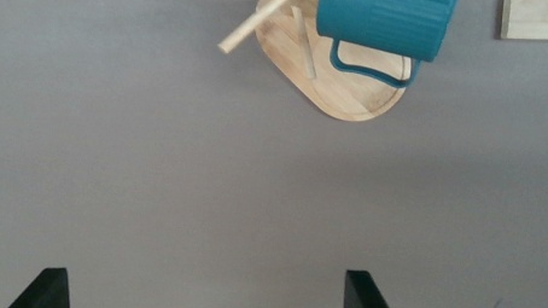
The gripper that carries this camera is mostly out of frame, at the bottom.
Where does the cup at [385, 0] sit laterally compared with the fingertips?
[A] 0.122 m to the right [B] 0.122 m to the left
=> A
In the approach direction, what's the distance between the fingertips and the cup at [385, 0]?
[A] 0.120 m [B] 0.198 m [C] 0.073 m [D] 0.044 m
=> B
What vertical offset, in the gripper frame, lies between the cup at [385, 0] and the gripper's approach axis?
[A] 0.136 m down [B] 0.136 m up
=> B
